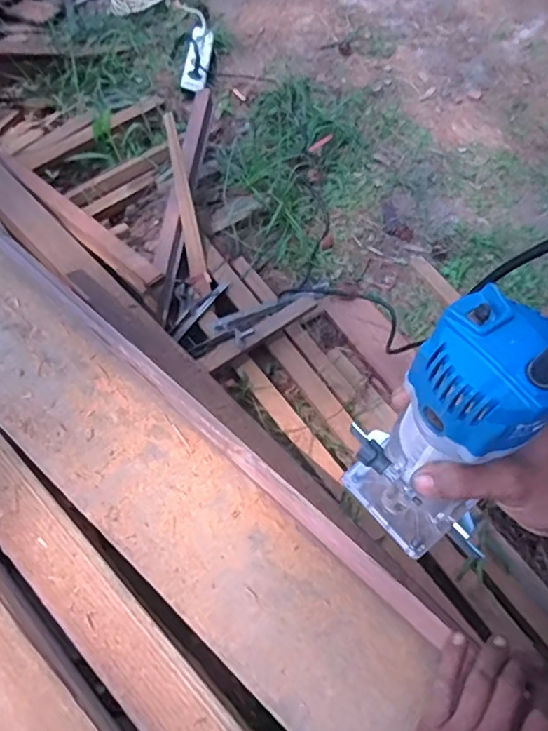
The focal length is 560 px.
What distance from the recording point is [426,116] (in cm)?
132.2

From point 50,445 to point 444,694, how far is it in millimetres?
424

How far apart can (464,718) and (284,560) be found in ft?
0.625

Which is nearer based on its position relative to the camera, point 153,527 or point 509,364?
point 509,364

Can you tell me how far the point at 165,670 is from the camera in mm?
530

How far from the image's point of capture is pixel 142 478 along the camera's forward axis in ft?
1.854

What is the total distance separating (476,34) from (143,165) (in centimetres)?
94.2

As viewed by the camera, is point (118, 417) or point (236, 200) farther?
point (236, 200)

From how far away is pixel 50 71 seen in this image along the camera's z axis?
1.323 m

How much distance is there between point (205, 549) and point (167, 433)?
0.125 meters

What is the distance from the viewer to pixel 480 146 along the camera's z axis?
4.119 feet

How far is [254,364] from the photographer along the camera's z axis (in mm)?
948

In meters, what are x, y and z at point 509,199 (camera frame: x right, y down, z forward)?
(0.498, -0.350, 1.182)

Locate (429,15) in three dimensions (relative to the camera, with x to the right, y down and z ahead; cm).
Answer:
(41.1, -92.5, 148.3)

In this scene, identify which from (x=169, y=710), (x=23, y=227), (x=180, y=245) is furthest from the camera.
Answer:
(x=180, y=245)

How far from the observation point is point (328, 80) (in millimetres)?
1391

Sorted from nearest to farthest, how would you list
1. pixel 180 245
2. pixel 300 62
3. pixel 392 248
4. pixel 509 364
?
pixel 509 364 → pixel 180 245 → pixel 392 248 → pixel 300 62

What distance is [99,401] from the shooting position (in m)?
0.599

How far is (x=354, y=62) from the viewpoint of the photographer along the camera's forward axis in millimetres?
1420

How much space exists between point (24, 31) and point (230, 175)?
32.77 inches

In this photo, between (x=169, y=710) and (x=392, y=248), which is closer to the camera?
(x=169, y=710)

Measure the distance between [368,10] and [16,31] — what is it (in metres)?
0.951

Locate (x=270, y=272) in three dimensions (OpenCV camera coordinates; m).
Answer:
(-0.006, -0.188, 1.131)
